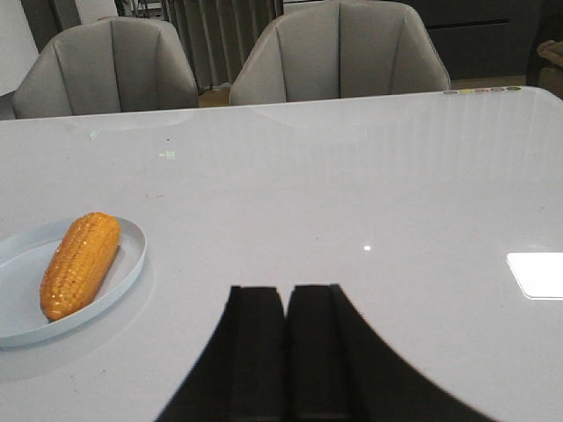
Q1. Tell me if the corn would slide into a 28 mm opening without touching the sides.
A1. Nope.

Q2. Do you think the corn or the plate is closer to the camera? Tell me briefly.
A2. Closer: the corn

